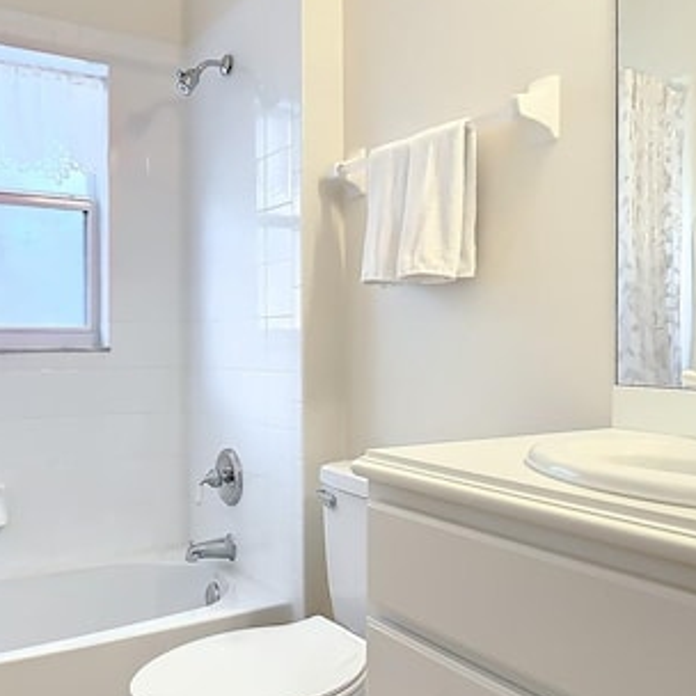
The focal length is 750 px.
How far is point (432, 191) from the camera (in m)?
1.49
